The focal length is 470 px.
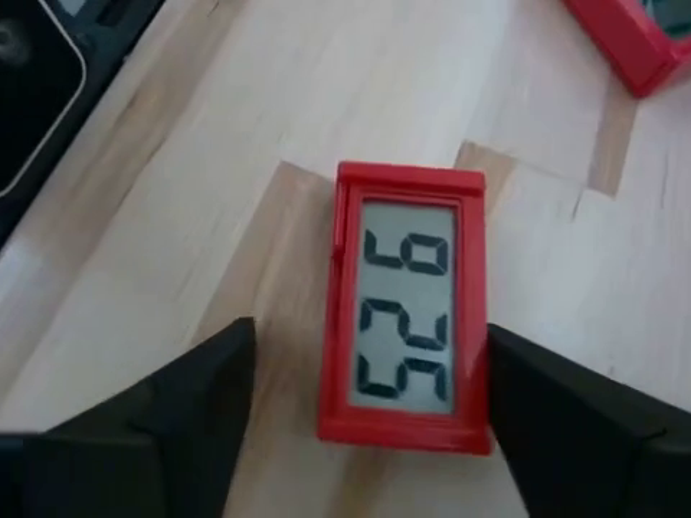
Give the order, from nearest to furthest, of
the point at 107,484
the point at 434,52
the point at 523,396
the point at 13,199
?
the point at 107,484
the point at 523,396
the point at 13,199
the point at 434,52

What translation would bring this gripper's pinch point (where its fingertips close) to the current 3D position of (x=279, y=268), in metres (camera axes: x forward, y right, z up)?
(0.003, -0.021, 0.017)

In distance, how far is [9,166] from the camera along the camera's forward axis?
0.105 m

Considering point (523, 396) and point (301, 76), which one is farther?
point (301, 76)

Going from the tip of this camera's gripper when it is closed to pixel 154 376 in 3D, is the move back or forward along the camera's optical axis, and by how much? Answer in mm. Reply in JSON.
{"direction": "back", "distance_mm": 36}

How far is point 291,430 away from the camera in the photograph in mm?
102

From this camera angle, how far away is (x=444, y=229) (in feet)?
0.350

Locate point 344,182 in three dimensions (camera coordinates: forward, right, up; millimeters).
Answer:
(106, 0, 17)

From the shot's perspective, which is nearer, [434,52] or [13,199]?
[13,199]

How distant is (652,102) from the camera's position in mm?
136

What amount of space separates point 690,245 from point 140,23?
0.160 metres

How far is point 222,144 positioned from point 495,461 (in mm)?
101

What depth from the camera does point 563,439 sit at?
7.4cm

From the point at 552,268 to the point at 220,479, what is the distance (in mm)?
90

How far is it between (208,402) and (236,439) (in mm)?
21

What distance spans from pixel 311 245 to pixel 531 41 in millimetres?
91

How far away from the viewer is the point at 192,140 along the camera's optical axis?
0.121m

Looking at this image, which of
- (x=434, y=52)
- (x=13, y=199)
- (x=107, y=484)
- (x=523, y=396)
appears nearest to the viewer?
(x=107, y=484)

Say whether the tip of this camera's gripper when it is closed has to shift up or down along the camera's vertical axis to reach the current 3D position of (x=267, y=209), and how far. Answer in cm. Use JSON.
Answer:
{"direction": "up", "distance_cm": 3.2}

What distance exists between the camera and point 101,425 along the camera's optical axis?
0.058 m

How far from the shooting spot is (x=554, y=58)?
0.453ft

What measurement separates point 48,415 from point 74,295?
27mm

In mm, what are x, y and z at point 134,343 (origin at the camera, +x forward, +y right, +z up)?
(105, -48, -19)

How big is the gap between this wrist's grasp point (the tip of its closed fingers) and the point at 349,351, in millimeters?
13

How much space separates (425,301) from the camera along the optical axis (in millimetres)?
102

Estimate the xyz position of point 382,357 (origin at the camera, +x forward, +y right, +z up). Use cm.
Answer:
(9.7, 0.8, -2.0)
